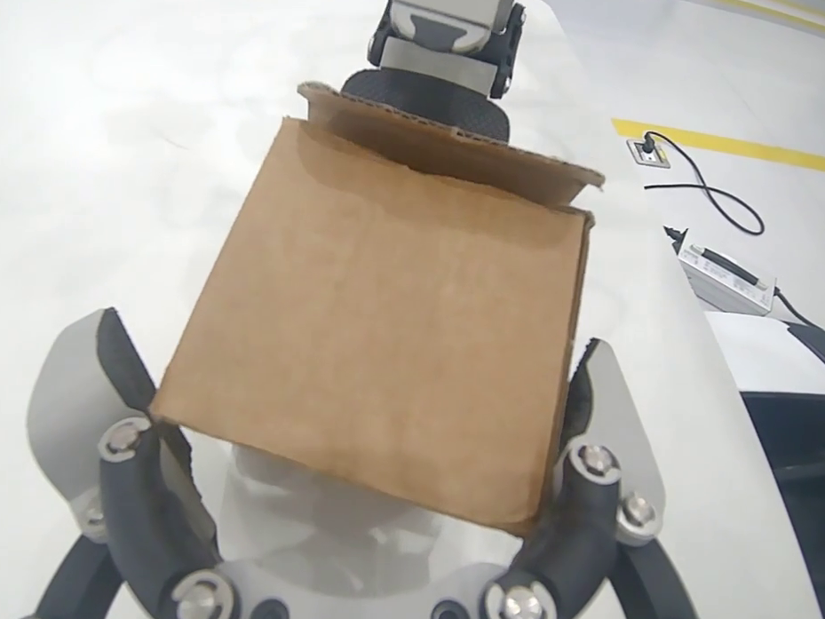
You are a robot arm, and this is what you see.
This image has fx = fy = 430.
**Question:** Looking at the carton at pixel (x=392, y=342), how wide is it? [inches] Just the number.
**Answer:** 3.4

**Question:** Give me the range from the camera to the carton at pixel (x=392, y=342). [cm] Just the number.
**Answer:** 9.5

